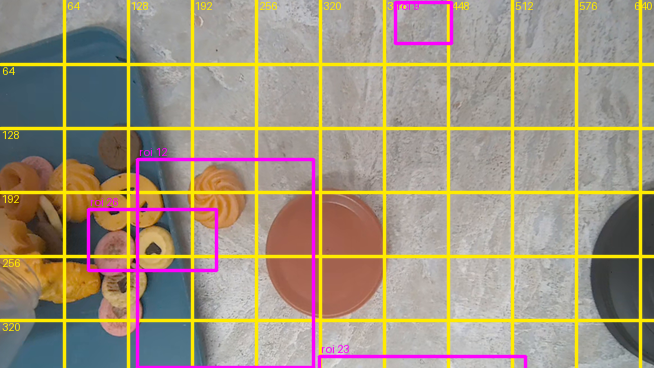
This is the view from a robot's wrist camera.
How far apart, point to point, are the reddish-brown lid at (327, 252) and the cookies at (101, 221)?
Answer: 16.2 centimetres
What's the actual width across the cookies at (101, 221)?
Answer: 4.5 centimetres
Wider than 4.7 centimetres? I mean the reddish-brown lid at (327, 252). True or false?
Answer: True
